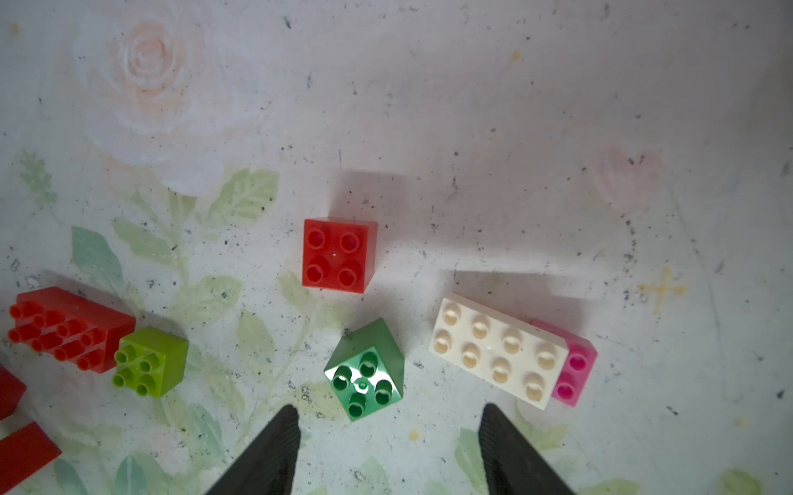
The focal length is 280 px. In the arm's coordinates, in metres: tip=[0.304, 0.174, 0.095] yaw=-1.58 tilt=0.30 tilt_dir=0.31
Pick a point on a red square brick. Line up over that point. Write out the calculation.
Red square brick: at (338, 255)
Going straight down, the gripper lands at: (404, 317)
Error right in the image ≈ -0.031 m
Error up in the image ≈ 0.044 m
Image right, in the arm's axes = (cos(yaw), sin(yaw)) = (cos(-1.58), sin(-1.58)) = (-0.009, -1.000)
Image up, in the arm's axes = (-sin(yaw), cos(yaw)) = (1.000, -0.009)
Move = error right × image right + error up × image up = -0.031 × (-0.009, -1.000) + 0.044 × (1.000, -0.009) = (0.044, 0.031) m
New position = tip + move = (0.304, 0.174) + (0.044, 0.031) = (0.348, 0.205) m
Distance to move = √(0.044² + 0.031²) = 0.054 m
Lined up before moving (within 0.02 m)? 0.054 ≥ 0.02, so no
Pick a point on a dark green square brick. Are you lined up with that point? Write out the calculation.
Dark green square brick: at (364, 373)
Going straight down, the gripper lands at: (404, 317)
Error right in the image ≈ -0.019 m
Error up in the image ≈ -0.013 m
Image right, in the arm's axes = (cos(yaw), sin(yaw)) = (cos(-1.58), sin(-1.58)) = (-0.009, -1.000)
Image up, in the arm's axes = (-sin(yaw), cos(yaw)) = (1.000, -0.009)
Move = error right × image right + error up × image up = -0.019 × (-0.009, -1.000) + (-0.013) × (1.000, -0.009) = (-0.013, 0.019) m
New position = tip + move = (0.304, 0.174) + (-0.013, 0.019) = (0.291, 0.193) m
Distance to move = √((-0.013)² + 0.019²) = 0.023 m
Lined up (within 0.02 m)? 0.023 ≥ 0.02, so no
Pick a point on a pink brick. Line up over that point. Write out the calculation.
Pink brick: at (575, 368)
Going straight down, the gripper lands at: (404, 317)
Error right in the image ≈ 0.090 m
Error up in the image ≈ -0.010 m
Image right, in the arm's axes = (cos(yaw), sin(yaw)) = (cos(-1.58), sin(-1.58)) = (-0.009, -1.000)
Image up, in the arm's axes = (-sin(yaw), cos(yaw)) = (1.000, -0.009)
Move = error right × image right + error up × image up = 0.090 × (-0.009, -1.000) + (-0.010) × (1.000, -0.009) = (-0.011, -0.090) m
New position = tip + move = (0.304, 0.174) + (-0.011, -0.090) = (0.293, 0.084) m
Distance to move = √((-0.011)² + (-0.090)²) = 0.091 m
Lined up before moving (within 0.02 m)? 0.091 ≥ 0.02, so no
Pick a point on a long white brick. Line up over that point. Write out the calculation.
Long white brick: at (497, 348)
Going straight down, the gripper lands at: (404, 317)
Error right in the image ≈ 0.051 m
Error up in the image ≈ -0.002 m
Image right, in the arm's axes = (cos(yaw), sin(yaw)) = (cos(-1.58), sin(-1.58)) = (-0.009, -1.000)
Image up, in the arm's axes = (-sin(yaw), cos(yaw)) = (1.000, -0.009)
Move = error right × image right + error up × image up = 0.051 × (-0.009, -1.000) + (-0.002) × (1.000, -0.009) = (-0.002, -0.051) m
New position = tip + move = (0.304, 0.174) + (-0.002, -0.051) = (0.302, 0.123) m
Distance to move = √((-0.002)² + (-0.051)²) = 0.051 m
Lined up before moving (within 0.02 m)? 0.051 ≥ 0.02, so no
